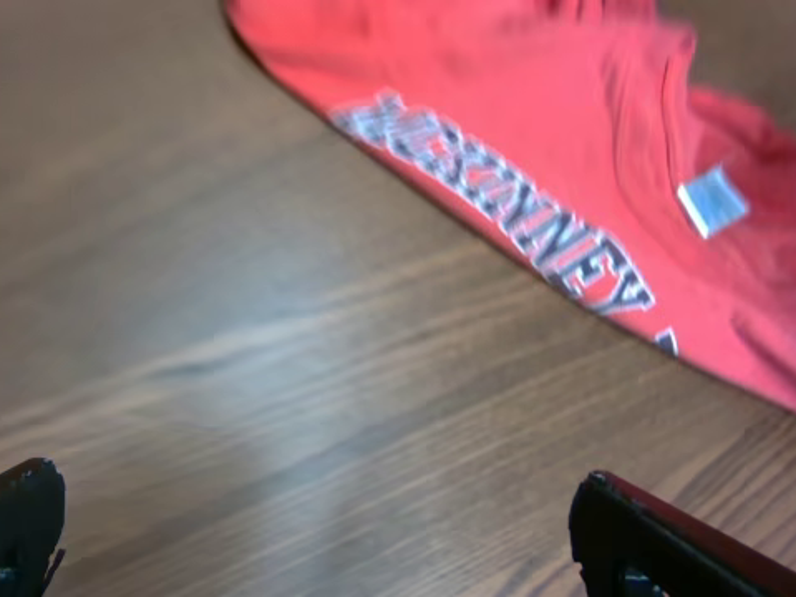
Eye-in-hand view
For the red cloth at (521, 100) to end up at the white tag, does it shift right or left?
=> right
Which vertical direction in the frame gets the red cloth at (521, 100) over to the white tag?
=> down
